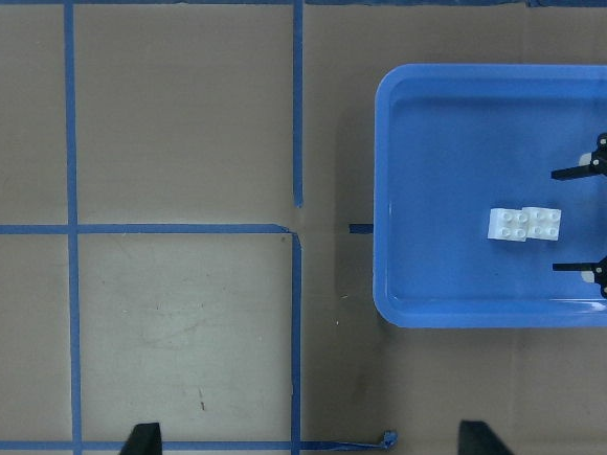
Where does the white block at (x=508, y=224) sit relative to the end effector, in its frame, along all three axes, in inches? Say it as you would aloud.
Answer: right: nine inches / up: two inches / forward: fourteen inches
